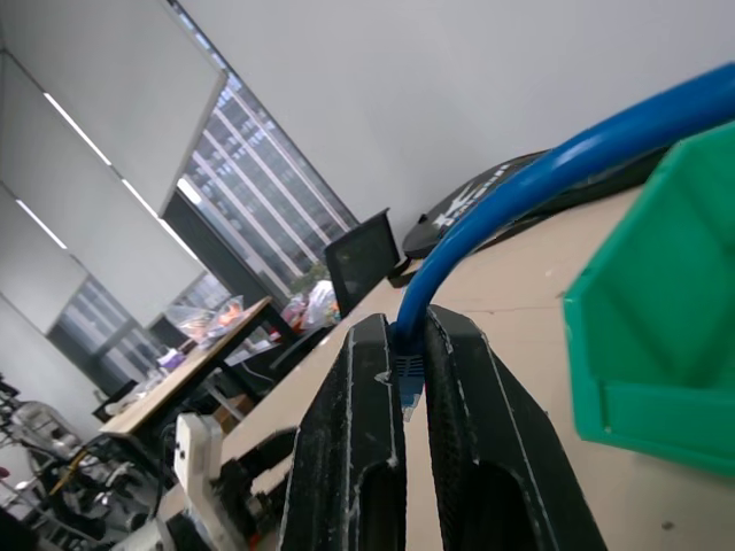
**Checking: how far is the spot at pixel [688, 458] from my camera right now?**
6.0 in

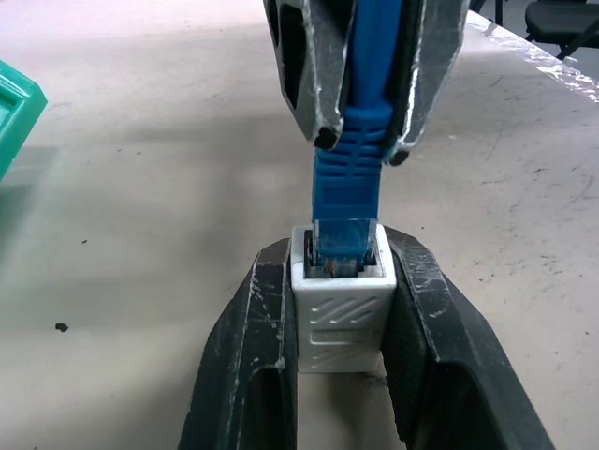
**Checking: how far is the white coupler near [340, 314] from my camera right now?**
3.1 in

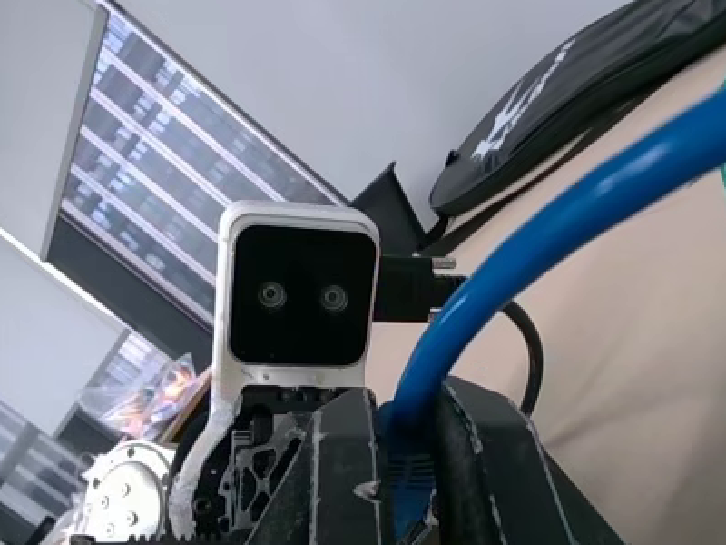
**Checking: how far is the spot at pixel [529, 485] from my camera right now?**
2.6 in

